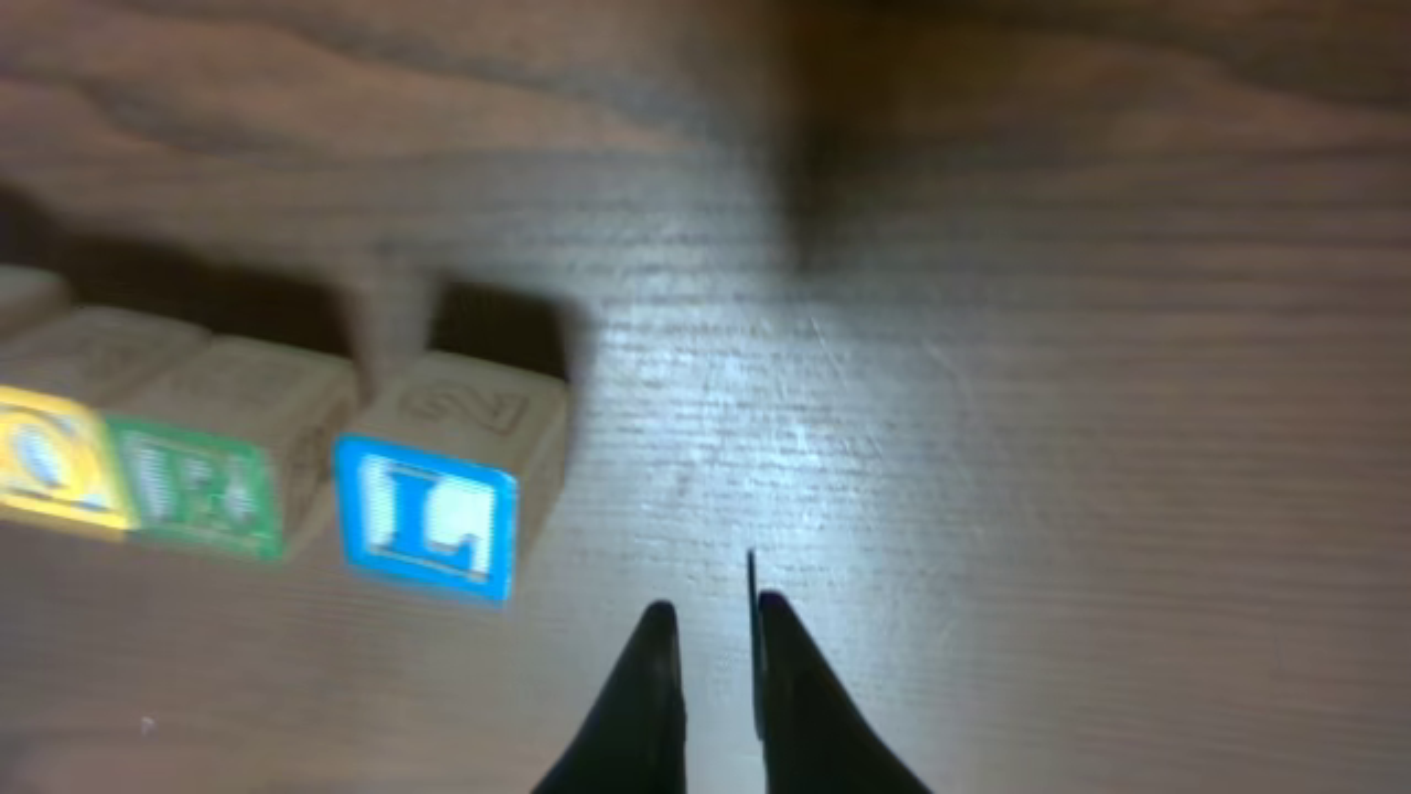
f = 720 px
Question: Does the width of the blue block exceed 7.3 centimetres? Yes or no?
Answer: No.

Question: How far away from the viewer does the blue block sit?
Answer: 11.9 centimetres.

